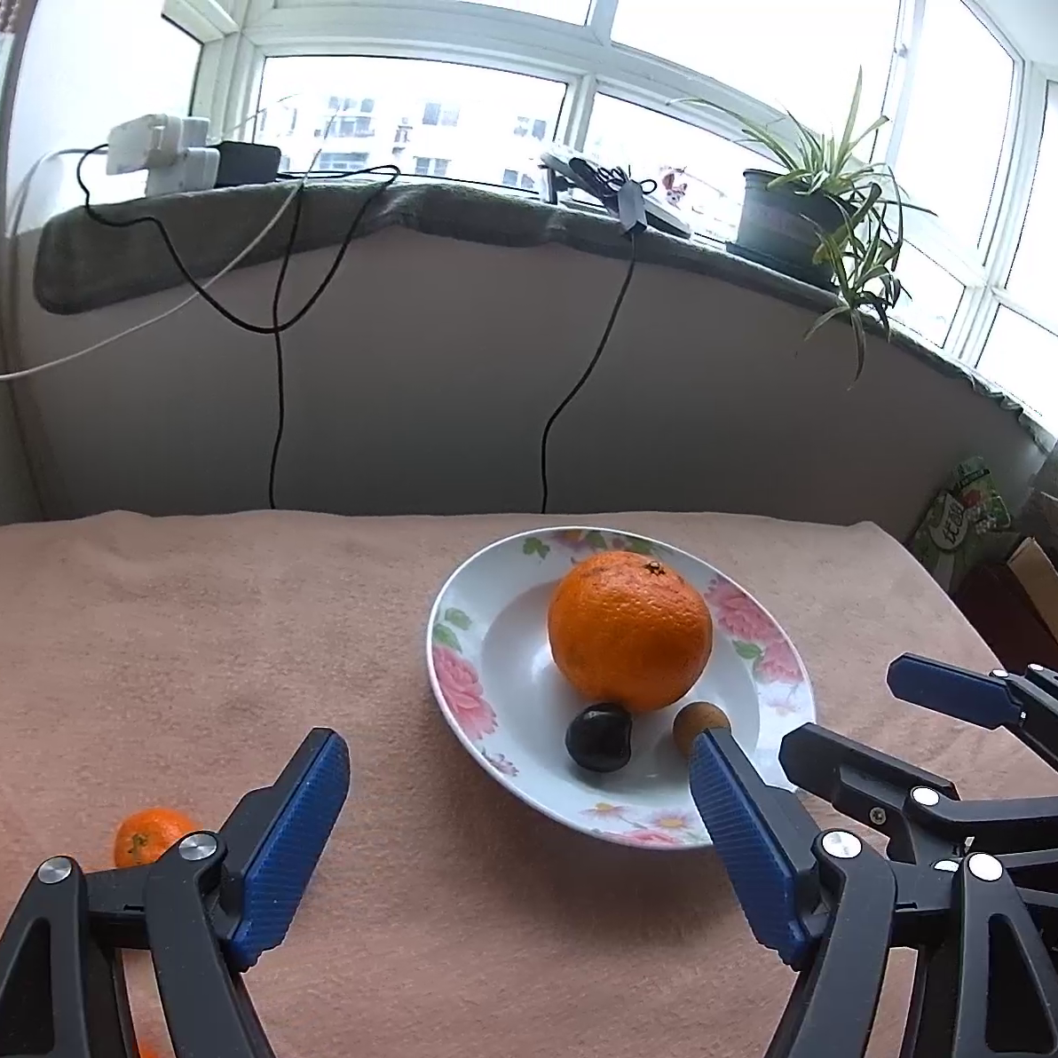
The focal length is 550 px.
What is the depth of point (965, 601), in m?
0.68
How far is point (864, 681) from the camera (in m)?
0.29
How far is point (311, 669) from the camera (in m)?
0.23
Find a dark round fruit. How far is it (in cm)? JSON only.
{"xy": [596, 738], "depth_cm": 20.6}
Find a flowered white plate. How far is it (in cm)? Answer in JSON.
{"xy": [502, 695], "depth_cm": 22.6}
